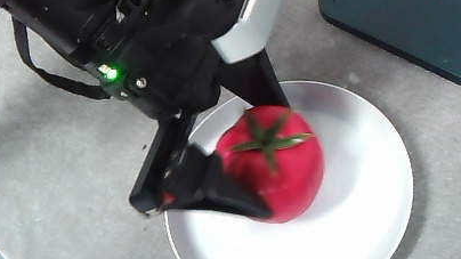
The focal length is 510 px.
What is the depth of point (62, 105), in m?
0.507
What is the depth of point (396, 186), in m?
0.361
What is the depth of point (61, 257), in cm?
43.7
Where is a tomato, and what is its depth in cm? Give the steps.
Location: (271, 152)
Edges: (241, 117), (311, 203)
Apparent size = sqrt((311 - 241)^2 + (203 - 117)^2) = 111 px
True size: about 7.5 cm
Distance = focal length * true size / apparent size = 510 * 7.5 / 111 = 34.5 cm
